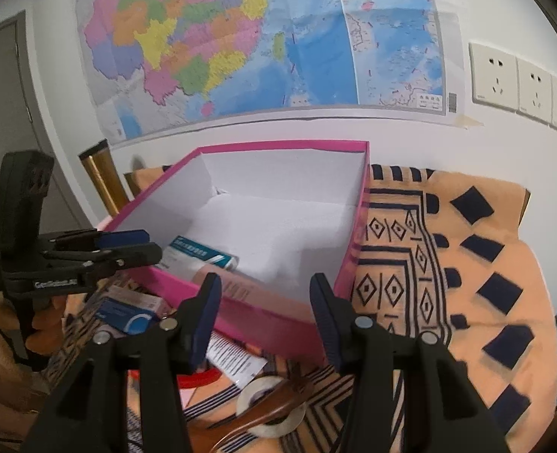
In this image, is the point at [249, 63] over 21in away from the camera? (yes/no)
No
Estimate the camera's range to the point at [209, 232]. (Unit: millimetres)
361mm
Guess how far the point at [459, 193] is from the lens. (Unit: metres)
0.257m
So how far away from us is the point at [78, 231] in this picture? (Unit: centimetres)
18.0cm
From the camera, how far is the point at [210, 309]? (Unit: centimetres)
9.1cm
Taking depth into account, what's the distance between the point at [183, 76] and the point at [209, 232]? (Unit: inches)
12.2in
